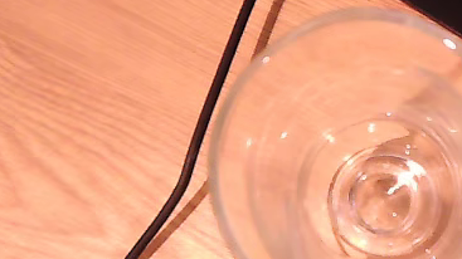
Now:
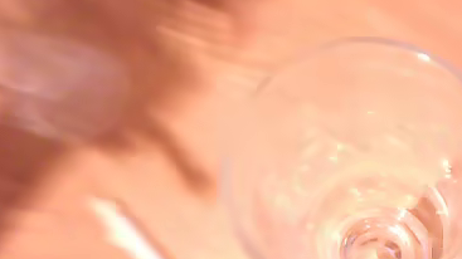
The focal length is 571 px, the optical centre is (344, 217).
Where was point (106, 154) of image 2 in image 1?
out of view
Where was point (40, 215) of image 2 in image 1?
out of view
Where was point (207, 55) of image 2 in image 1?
out of view
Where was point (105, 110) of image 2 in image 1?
out of view
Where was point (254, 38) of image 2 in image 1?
out of view
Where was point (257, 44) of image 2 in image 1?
out of view
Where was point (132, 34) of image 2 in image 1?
out of view
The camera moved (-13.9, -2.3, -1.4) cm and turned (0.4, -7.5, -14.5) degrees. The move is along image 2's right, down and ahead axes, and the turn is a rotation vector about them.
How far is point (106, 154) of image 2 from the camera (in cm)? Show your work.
Same point in image 1: out of view, so can't triangulate
Estimated depth ≈ 31.8 cm
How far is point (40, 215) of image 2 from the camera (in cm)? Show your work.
Same point in image 1: out of view, so can't triangulate
Estimated depth ≈ 32.6 cm
